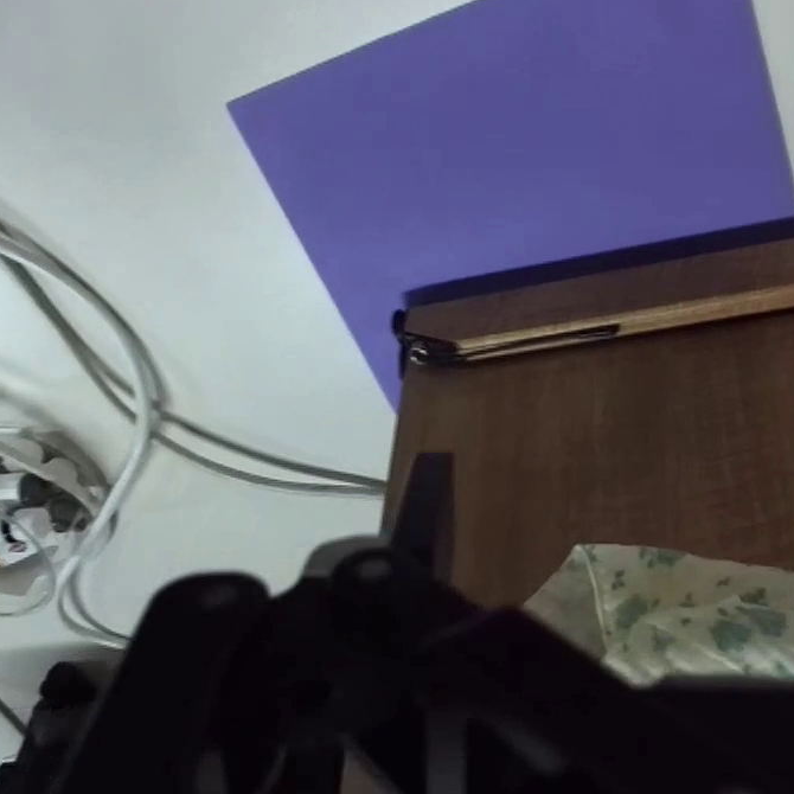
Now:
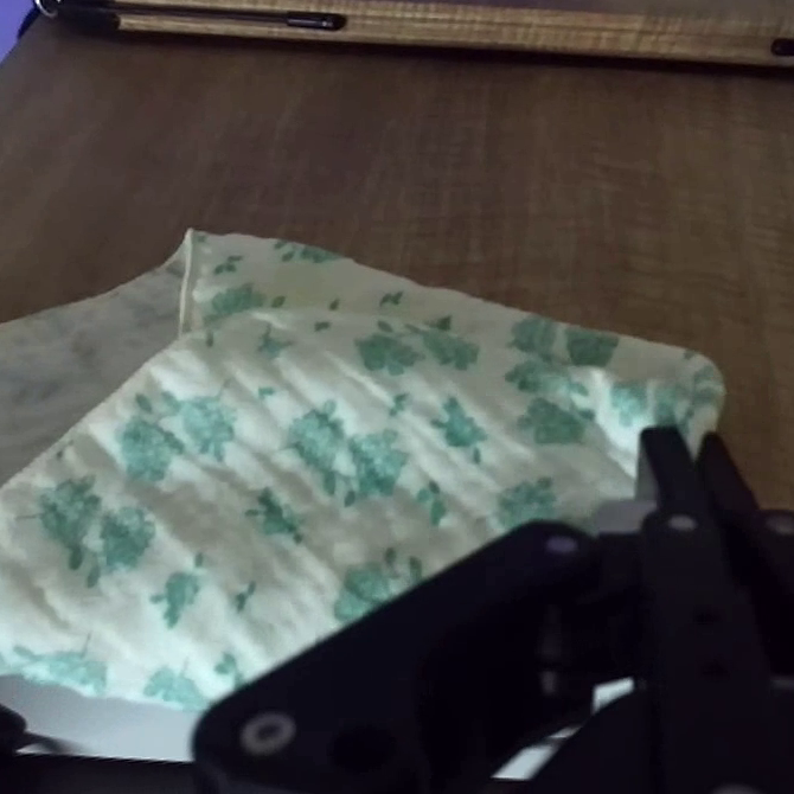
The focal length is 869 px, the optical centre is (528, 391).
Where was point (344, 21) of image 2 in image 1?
[618, 327]
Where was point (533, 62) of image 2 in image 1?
[760, 317]
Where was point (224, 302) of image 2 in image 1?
[624, 609]
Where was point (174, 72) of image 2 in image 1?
[511, 388]
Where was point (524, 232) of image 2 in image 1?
[790, 489]
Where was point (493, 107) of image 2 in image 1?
[740, 371]
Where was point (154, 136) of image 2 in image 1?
[518, 450]
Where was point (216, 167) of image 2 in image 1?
[566, 470]
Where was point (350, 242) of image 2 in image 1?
[672, 520]
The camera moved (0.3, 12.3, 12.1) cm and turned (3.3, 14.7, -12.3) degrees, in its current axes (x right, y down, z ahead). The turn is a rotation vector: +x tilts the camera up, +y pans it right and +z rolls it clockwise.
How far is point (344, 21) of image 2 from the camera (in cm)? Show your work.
Same point in image 1: (618, 327)
Lens distortion: small
With the camera's turn undone = (618, 327) rotated by (-3.3, -14.7, 12.3) degrees = (402, 374)
Disparity in y = 374 - 21 = 353 px
Pixels from centre = 374 - 391 = -17 px
Depth = (focal length * move down - pixels from centre * move ahead) / disparity = (869 * 12.3 - (-17) * 12.1) / 353 = (10688.7 - (-205.7)) / 353 = 10894.4 / 353 = 30.9 cm
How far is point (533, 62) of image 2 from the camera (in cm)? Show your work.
Same point in image 1: (760, 317)
Lens distortion: small
With the camera's turn undone = (760, 317) rotated by (-3.3, -14.7, 12.3) degrees = (538, 395)
Disparity in y = 395 - 62 = 333 px
Pixels from centre = 395 - 391 = 4 px
Depth = (focal length * move down - pixels from centre * move ahead) / disparity = (869 * 12.3 - 4 * 12.1) / 333 = (10688.7 - 48.4) / 333 = 10640.3 / 333 = 32.0 cm
